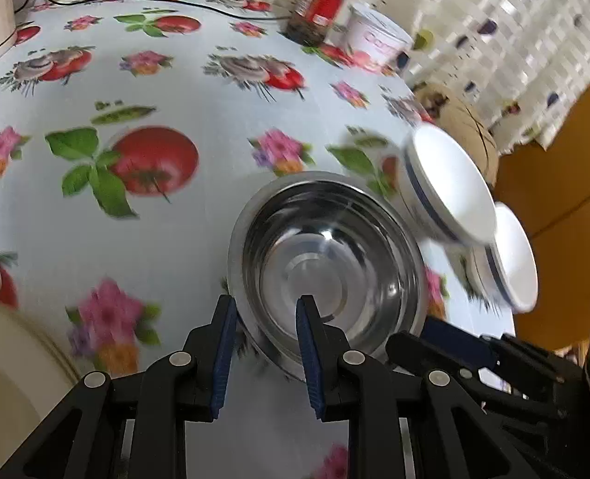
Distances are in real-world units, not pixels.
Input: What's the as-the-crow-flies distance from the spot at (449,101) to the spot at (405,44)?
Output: roughly 27.0 centimetres
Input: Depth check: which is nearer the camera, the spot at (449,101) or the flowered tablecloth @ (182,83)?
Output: the flowered tablecloth @ (182,83)
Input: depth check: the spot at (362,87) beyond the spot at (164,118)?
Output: yes
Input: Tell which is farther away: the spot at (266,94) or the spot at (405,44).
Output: the spot at (405,44)
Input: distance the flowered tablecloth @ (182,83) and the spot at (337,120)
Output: roughly 16.4 centimetres
